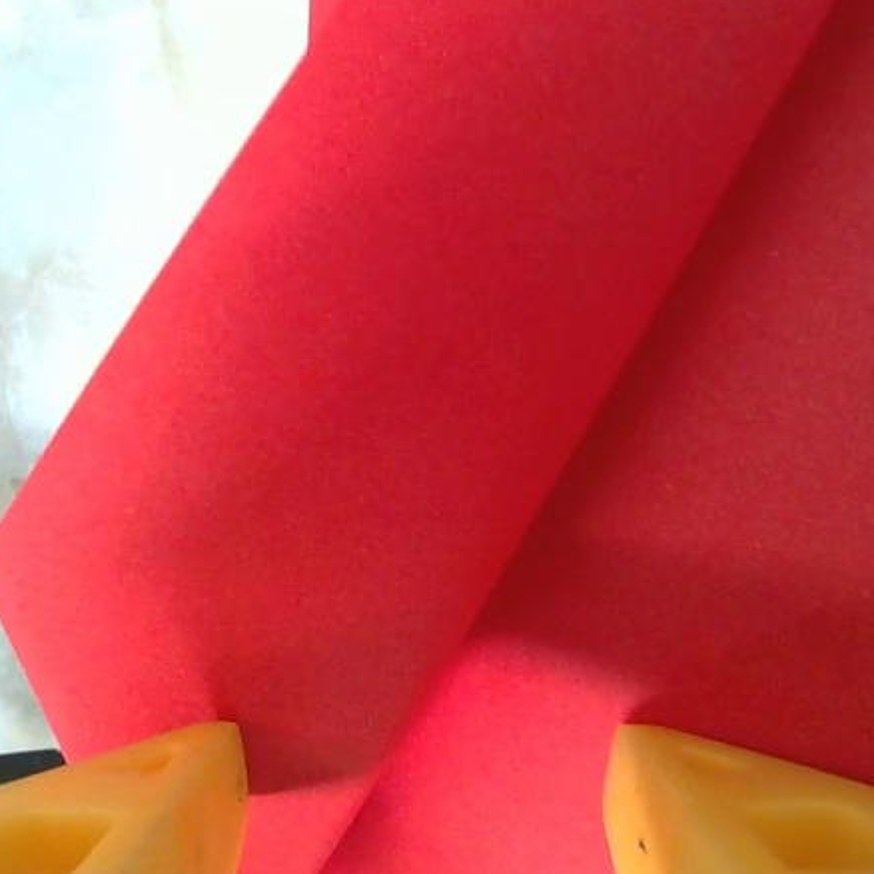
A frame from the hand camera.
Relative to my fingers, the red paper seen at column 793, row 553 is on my right.
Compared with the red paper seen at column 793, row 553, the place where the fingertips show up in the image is lower.
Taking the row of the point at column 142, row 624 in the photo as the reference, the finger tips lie below it.
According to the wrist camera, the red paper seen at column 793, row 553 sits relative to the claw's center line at 3 centimeters up.
